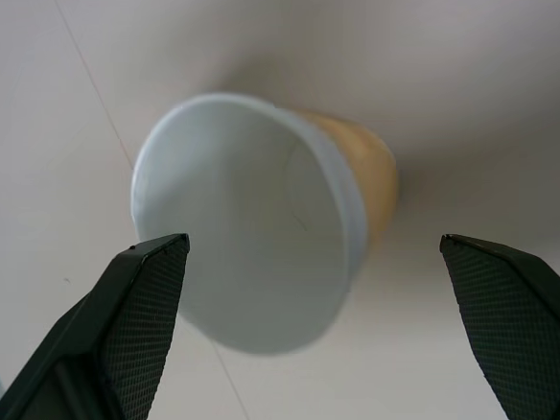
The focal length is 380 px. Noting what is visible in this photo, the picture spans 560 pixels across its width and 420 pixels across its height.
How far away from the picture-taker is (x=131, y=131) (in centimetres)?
24.7

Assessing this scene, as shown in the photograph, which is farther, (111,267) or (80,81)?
(80,81)

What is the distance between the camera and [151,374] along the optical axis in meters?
0.075

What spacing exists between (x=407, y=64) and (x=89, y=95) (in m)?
0.209

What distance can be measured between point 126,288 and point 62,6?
0.845ft

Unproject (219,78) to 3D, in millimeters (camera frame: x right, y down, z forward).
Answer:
(-32, -69, 199)

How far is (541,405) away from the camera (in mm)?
66

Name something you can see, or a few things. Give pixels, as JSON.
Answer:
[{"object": "cup", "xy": [254, 225]}]

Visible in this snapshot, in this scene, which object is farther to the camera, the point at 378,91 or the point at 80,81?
the point at 80,81

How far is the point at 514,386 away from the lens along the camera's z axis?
2.85 inches

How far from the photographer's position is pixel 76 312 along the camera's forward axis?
0.062 meters

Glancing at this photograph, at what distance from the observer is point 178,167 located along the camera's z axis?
0.117 m

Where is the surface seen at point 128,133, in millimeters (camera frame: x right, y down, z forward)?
(-100, -50, 248)

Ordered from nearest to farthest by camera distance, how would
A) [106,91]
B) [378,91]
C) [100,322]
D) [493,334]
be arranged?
[100,322]
[493,334]
[378,91]
[106,91]

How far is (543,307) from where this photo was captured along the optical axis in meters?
0.065

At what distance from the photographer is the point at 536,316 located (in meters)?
0.066

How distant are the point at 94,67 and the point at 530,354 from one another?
27.2cm

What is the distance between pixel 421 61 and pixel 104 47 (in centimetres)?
19.3
